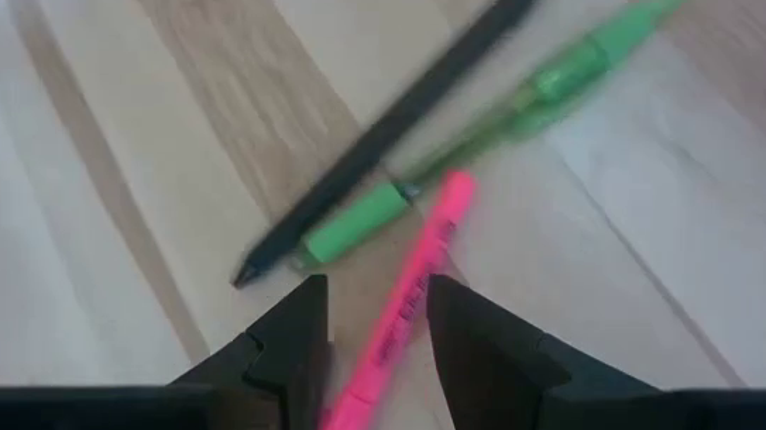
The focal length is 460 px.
the dark pen at (392, 126) vertical displacement from end effector boresight, wrist camera: 1.2 inches up.
left-right and up-down from the gripper's centerline to the pink highlighter at (398, 309): 0.3 inches to the right, 0.8 inches down.
forward distance from the gripper tips along the gripper's pointing direction to the dark pen at (392, 126): 2.2 inches.
fingertip move to the green pen at (519, 99): 1.8 inches to the right, 1.6 inches up, 1.8 inches forward.
the dark pen at (392, 126) sideways distance from gripper: 0.3 inches to the right.
TCP advance needed to reach the pink highlighter at (398, 309): 1.0 inches.
